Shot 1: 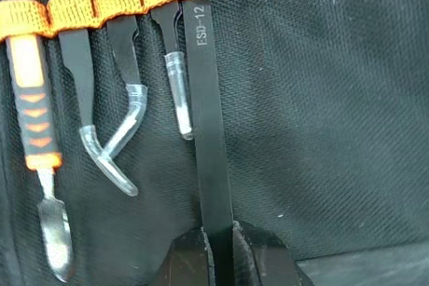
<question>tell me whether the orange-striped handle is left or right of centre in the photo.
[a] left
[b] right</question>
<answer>[a] left</answer>
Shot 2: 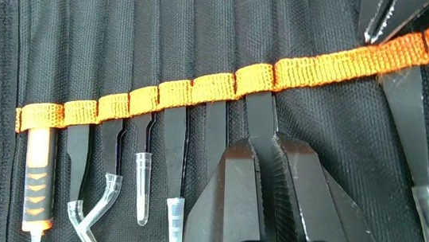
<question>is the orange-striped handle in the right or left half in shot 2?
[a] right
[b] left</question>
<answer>[b] left</answer>
